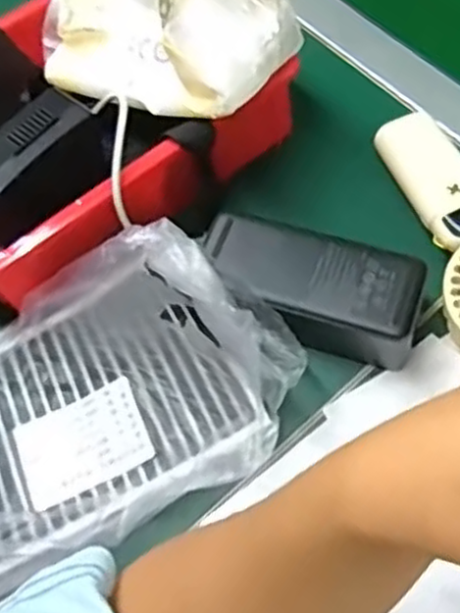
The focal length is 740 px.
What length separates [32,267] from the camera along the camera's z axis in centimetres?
43.2

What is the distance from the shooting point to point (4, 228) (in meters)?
0.438

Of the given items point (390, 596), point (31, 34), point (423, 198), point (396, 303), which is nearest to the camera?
point (390, 596)

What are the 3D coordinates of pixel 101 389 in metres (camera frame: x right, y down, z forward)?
(-0.073, 0.046, 0.440)

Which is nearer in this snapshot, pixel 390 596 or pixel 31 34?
pixel 390 596

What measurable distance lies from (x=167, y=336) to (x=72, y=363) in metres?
0.063

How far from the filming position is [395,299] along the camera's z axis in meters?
0.397

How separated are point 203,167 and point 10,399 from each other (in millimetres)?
180

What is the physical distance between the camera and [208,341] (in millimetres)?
418

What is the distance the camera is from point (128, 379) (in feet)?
1.426

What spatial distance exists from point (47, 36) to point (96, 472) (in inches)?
11.32

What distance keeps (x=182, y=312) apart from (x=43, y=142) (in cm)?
12.4

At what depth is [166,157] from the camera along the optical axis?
433mm

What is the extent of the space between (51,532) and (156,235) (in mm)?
164

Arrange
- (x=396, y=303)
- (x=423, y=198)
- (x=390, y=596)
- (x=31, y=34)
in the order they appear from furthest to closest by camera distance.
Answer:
(x=31, y=34) → (x=423, y=198) → (x=396, y=303) → (x=390, y=596)

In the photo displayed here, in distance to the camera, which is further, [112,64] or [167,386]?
[112,64]

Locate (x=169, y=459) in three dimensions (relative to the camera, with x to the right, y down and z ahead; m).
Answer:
(-0.032, 0.082, 0.417)

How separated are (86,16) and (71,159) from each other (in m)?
0.115

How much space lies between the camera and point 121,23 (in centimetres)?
47.1

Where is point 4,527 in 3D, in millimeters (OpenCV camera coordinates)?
(-115, 113, 411)

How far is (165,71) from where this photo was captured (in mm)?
442

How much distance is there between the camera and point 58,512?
0.417 metres
